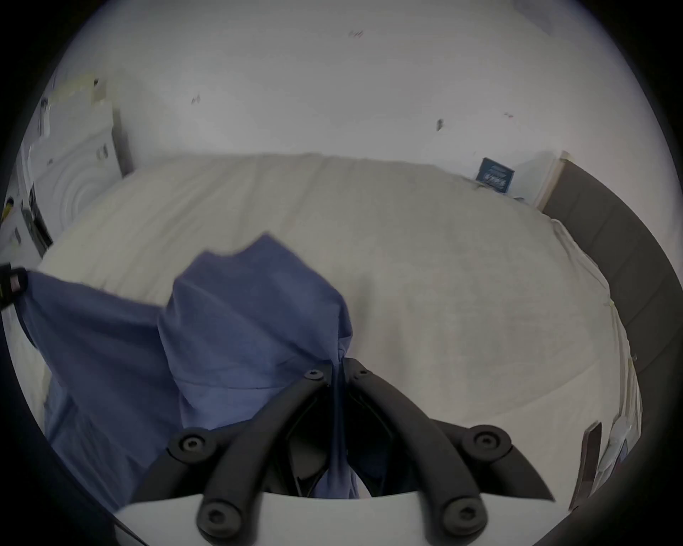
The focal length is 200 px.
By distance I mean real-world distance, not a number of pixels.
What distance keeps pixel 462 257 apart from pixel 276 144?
75.2 cm

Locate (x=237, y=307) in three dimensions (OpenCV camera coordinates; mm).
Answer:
(-99, 32, 174)

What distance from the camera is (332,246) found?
0.864 ft

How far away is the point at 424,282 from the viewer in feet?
0.77

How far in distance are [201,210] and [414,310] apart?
38.6cm

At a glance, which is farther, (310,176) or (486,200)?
(486,200)

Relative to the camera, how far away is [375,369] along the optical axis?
0.530 ft

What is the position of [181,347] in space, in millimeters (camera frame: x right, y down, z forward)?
(-145, 67, 137)

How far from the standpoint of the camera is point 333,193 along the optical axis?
1.232ft

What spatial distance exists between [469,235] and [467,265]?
3.78 inches

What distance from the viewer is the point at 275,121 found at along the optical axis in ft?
1.94

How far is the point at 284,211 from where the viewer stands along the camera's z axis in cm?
31.4

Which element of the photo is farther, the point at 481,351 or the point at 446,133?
the point at 446,133

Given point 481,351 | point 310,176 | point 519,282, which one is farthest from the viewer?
point 310,176

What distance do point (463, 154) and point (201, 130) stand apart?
1.09m

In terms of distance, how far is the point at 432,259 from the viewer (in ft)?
0.87

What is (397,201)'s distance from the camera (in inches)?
14.85

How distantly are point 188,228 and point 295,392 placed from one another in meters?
0.33

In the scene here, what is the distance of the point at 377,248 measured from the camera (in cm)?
26.8

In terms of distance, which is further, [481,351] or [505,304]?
[505,304]

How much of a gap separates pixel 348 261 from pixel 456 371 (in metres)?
0.17

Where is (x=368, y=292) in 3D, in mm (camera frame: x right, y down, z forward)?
(29, 20, 218)

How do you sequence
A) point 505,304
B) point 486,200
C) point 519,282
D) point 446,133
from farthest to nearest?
point 446,133
point 486,200
point 519,282
point 505,304
